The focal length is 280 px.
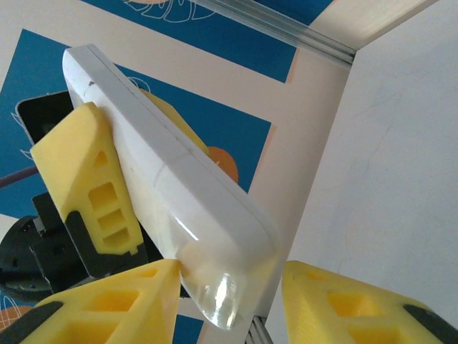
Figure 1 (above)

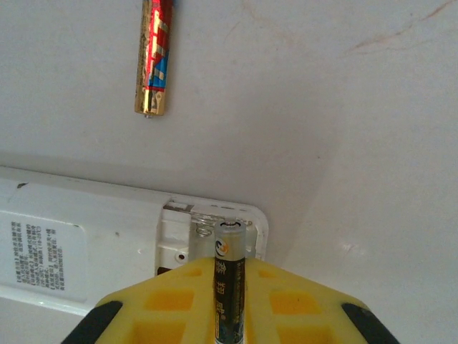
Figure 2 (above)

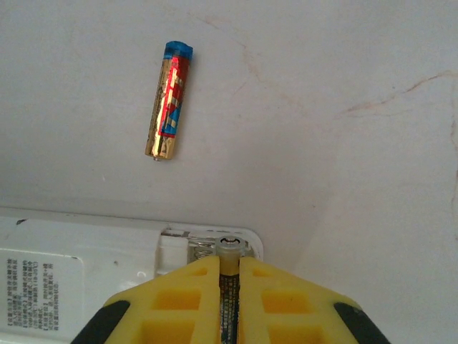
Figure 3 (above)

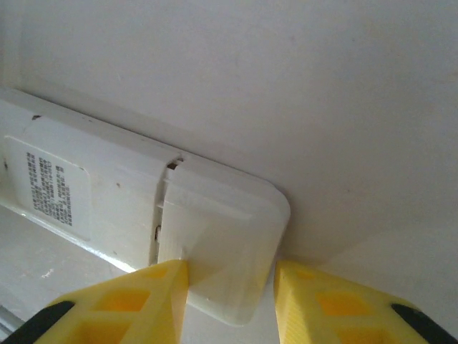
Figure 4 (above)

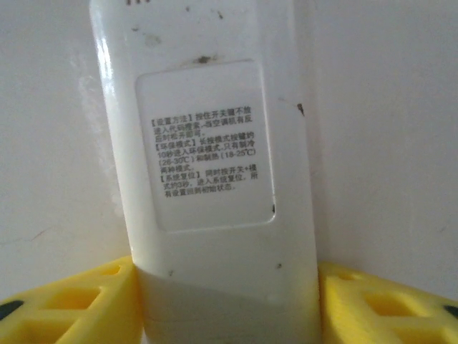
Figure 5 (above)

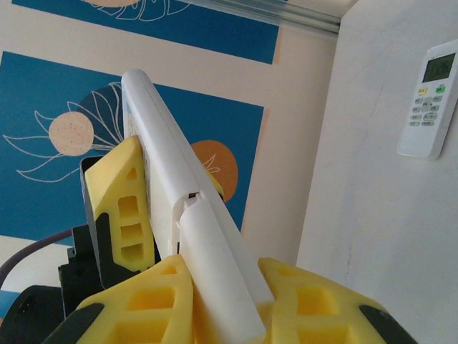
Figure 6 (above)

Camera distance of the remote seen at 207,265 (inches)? About 2.7 in from the camera.
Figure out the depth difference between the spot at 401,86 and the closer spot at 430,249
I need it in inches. That's about 3.8 in.
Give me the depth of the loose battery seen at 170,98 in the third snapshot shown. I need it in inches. I'd estimate 3.9 in.
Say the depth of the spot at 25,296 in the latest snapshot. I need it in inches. 8.2 in, roughly.
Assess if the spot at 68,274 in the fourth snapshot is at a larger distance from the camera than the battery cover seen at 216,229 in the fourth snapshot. yes
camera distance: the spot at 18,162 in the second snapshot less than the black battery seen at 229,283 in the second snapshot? no
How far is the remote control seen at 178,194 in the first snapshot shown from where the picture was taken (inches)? Around 2.9 in.
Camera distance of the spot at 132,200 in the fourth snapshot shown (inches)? Depth: 3.4 in.
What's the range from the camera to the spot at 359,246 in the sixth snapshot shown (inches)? Close to 16.7 in.
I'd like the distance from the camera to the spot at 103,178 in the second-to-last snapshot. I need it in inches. Estimated at 3.6 in.
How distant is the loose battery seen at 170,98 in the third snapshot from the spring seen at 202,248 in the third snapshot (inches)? ~2.1 in
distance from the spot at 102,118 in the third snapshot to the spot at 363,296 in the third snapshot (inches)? Approximately 4.7 in.
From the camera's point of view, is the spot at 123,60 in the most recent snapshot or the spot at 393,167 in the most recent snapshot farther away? The spot at 123,60 in the most recent snapshot.
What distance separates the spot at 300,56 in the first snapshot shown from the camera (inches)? It's 28.4 in away.
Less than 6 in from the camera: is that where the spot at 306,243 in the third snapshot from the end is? yes
